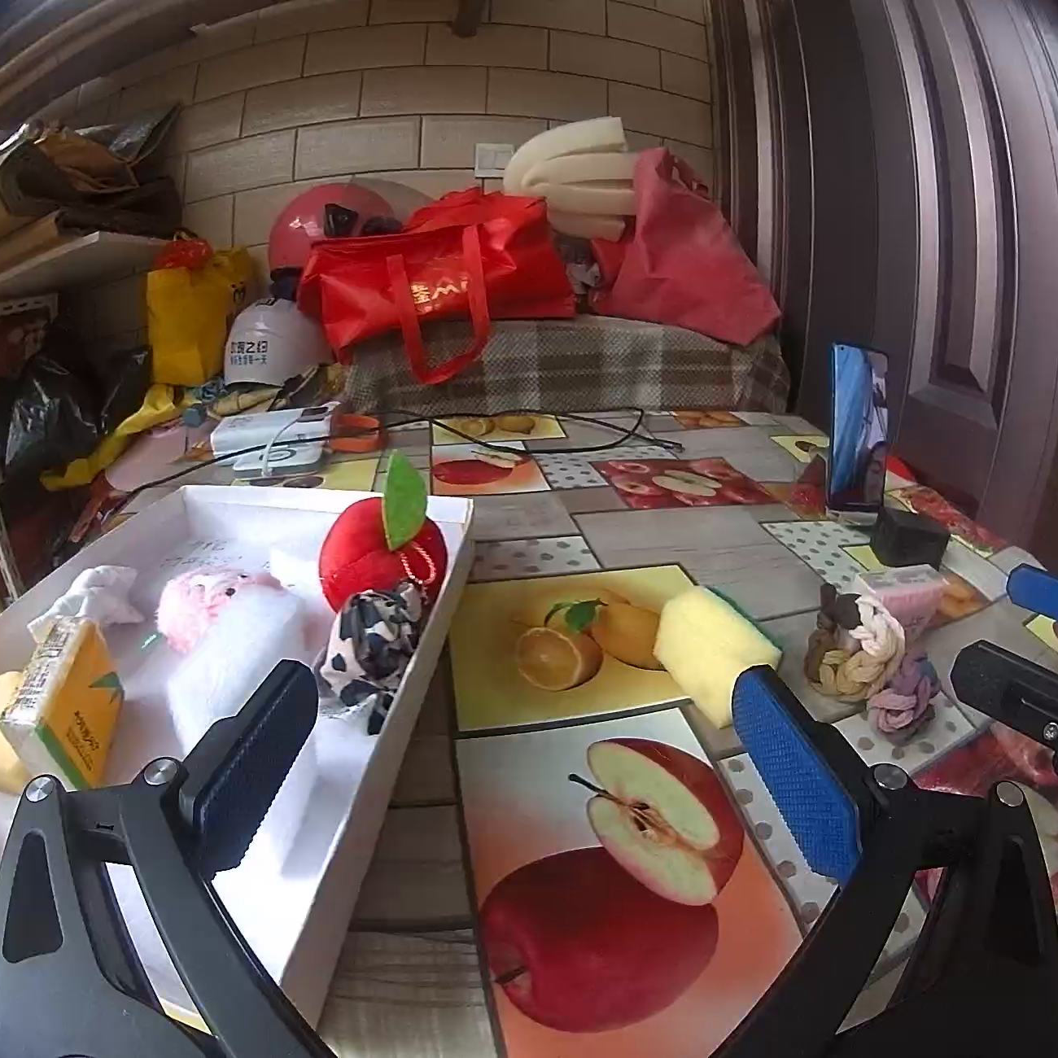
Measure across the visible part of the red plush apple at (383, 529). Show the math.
Actual size ≈ 5.6 cm
Endpoints: (327, 535), (435, 524)
Apparent size = sqrt((435 - 327)^2 + (535 - 524)^2) = 109 px
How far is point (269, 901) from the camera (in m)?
0.116
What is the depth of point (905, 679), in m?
0.172
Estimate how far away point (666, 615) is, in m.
0.230
